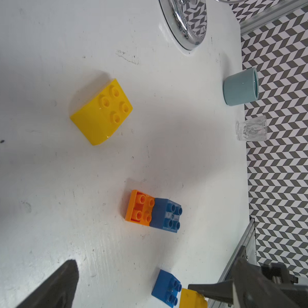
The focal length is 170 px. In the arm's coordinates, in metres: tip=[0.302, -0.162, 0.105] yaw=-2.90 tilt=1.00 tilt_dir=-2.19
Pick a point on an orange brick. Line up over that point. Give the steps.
Orange brick: at (139, 207)
Spot straight below the gripper: (68, 233)
Error right in the picture: about 0.071 m
Error up in the picture: about 0.015 m
Picture right, in the arm's axes = (cos(yaw), sin(yaw)) = (cos(-2.90), sin(-2.90)) = (-0.971, -0.239)
Picture up, in the arm's axes = (-sin(yaw), cos(yaw)) = (0.239, -0.971)
Move = error right * picture right + error up * picture up = 0.071 * (-0.971, -0.239) + 0.015 * (0.239, -0.971) = (-0.065, -0.032) m
Target = tip + move = (0.302, -0.162) + (-0.065, -0.032) = (0.237, -0.194) m
Length of the move = sqrt((-0.065)^2 + (-0.032)^2) = 0.072 m
Lined up to begin with (within 0.02 m)? 0.072 >= 0.02, so no
